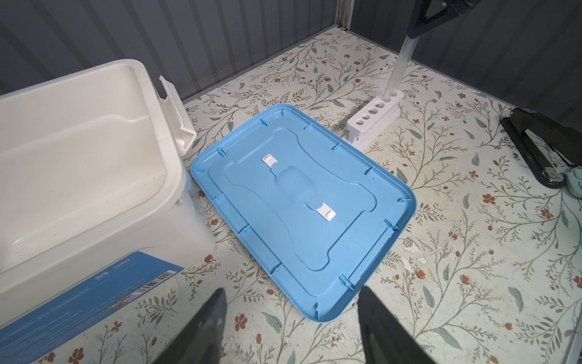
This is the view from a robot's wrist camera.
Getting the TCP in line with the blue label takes 21.7 centimetres left and 11.1 centimetres down.
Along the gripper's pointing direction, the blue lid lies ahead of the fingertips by 20.9 centimetres.
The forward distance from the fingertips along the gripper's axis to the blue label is 6.7 centimetres.
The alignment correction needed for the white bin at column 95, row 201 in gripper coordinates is 32.8 centimetres left and 9.5 centimetres down.
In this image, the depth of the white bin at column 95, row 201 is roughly 34.5 centimetres.
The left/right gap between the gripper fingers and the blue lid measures 4.7 centimetres right.
